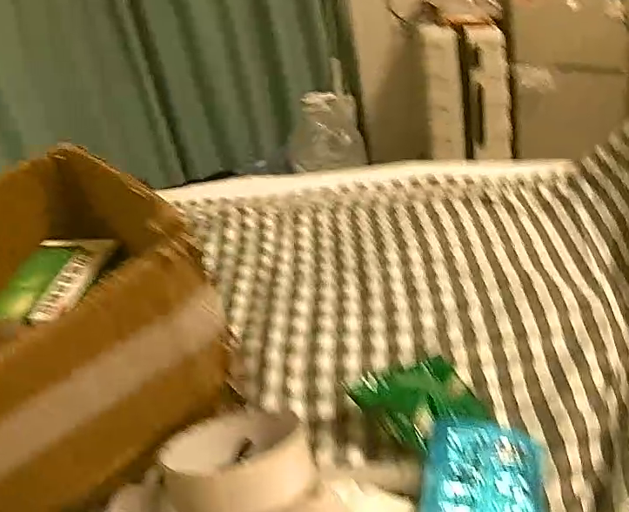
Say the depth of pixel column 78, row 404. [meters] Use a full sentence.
The distance from the camera to pixel column 78, row 404 is 0.246 metres.

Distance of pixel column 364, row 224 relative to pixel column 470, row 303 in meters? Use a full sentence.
The Euclidean distance from pixel column 470, row 303 to pixel column 364, row 224 measures 0.149 metres.

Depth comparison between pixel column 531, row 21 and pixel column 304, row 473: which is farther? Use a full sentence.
Of the two, pixel column 531, row 21 and pixel column 304, row 473, the farther is pixel column 531, row 21.

